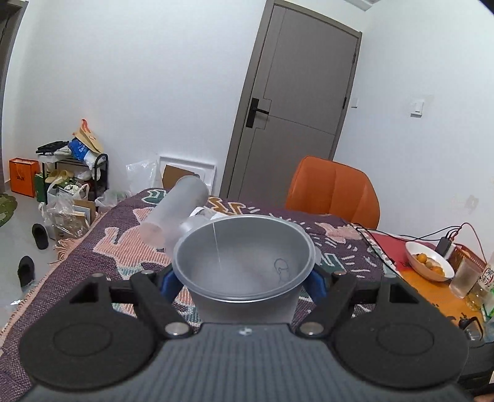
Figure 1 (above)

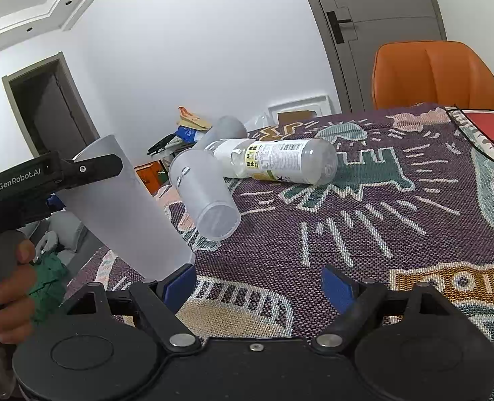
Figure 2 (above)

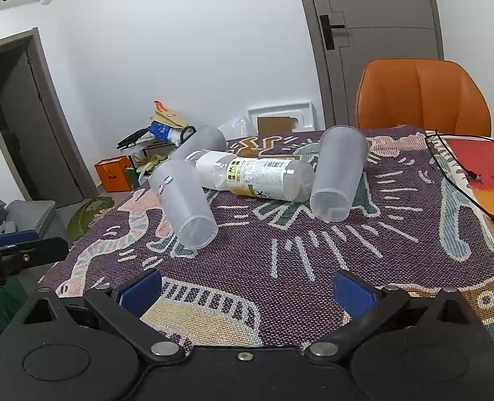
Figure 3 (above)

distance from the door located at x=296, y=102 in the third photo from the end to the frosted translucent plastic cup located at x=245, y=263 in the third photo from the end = 1.8m.
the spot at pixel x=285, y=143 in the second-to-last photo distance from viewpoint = 0.3m.
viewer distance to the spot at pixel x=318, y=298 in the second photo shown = 0.2m.
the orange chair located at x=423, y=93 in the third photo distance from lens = 0.7m.
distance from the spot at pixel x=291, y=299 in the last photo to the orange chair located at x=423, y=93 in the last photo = 0.8m.
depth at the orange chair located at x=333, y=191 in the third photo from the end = 1.0m.
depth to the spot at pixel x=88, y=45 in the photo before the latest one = 1.8m.
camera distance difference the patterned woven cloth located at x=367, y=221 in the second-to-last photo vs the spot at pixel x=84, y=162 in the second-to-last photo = 0.1m.
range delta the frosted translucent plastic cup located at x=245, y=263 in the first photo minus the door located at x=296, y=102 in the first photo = -1.5m.
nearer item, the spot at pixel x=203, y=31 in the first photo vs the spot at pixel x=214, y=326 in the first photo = The spot at pixel x=214, y=326 in the first photo.
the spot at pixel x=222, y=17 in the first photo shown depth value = 1.3m.
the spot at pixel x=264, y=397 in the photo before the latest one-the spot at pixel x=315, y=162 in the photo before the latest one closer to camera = The spot at pixel x=264, y=397 in the photo before the latest one.
